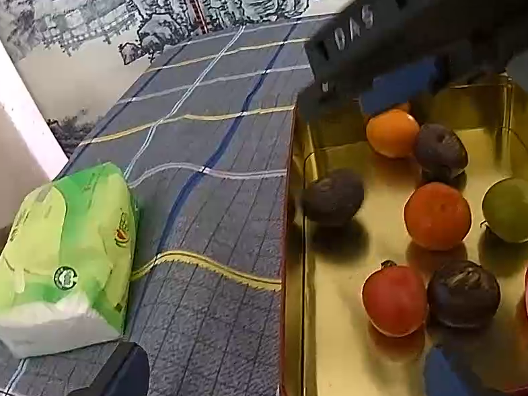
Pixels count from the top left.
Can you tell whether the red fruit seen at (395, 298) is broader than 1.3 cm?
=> yes
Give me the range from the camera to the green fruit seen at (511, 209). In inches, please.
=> Close to 8.1 in.
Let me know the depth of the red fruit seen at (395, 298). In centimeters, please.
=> Depth: 18.7 cm.
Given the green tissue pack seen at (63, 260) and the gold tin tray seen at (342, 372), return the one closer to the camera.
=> Looks like the gold tin tray.
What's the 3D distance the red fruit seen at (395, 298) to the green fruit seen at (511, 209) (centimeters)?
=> The distance is about 8.8 cm.
